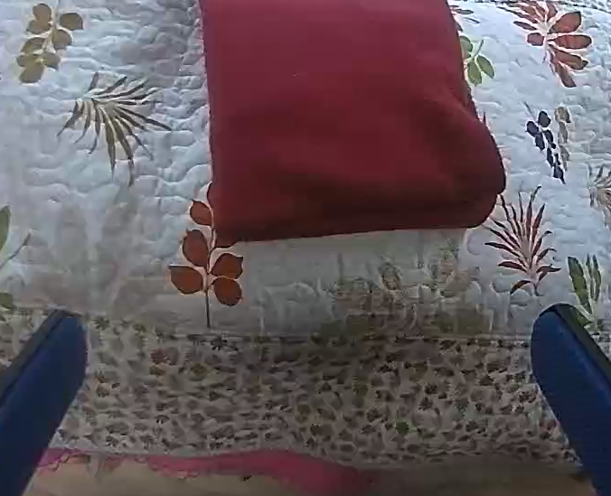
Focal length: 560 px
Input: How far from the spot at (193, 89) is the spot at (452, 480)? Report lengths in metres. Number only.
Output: 0.426
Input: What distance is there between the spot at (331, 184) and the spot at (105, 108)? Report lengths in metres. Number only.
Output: 0.185
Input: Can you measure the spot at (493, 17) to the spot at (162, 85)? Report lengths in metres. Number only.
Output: 0.399
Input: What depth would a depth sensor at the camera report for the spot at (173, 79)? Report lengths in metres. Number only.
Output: 0.427
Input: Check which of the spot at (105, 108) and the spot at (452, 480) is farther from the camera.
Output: spot at (452, 480)
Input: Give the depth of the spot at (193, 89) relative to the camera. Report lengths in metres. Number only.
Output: 0.426
